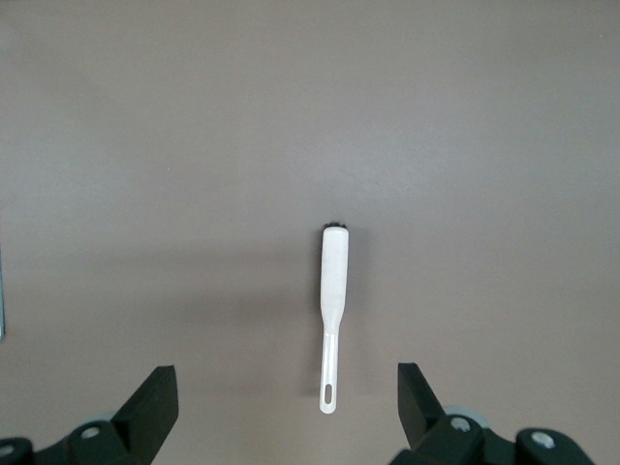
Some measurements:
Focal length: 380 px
**Along the gripper's pointing direction, how far is the fingertip plane from the brush handle located at (330, 338)?
1. 856 millimeters
2. 180 millimeters
3. 393 millimeters**
3.

**Does the brush handle located at (330, 338) lie left or right of the jaws?
1. left
2. right**
2.

